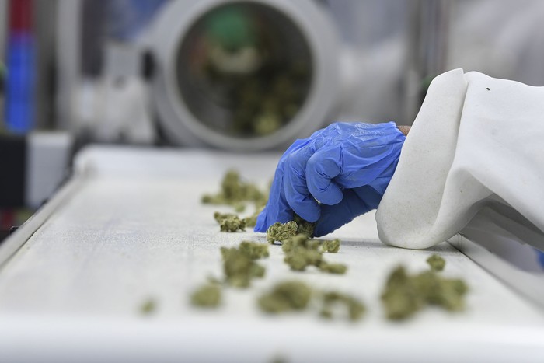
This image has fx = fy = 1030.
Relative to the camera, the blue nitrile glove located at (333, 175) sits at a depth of 86.0 cm.
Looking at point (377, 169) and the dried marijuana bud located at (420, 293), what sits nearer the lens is the dried marijuana bud located at (420, 293).
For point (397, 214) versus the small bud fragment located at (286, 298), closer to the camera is the small bud fragment located at (286, 298).
